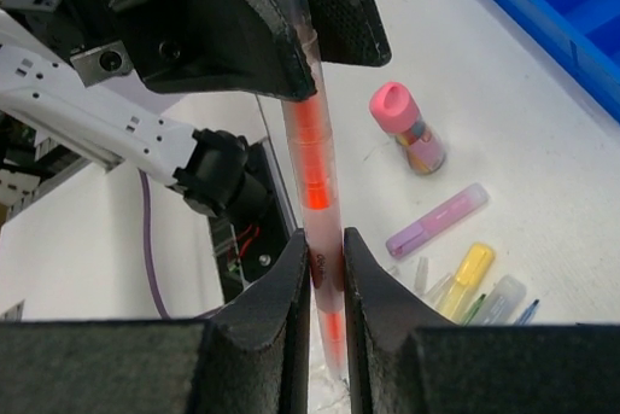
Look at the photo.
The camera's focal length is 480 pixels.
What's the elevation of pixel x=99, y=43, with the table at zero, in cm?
40.8 cm
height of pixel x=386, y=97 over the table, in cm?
12.9 cm
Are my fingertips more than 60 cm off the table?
no
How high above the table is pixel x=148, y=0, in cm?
41.4 cm
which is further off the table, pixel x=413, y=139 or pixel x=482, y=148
pixel x=413, y=139
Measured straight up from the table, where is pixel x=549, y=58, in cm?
0.0 cm
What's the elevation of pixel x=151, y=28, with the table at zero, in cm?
40.7 cm
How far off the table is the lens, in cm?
46.1 cm
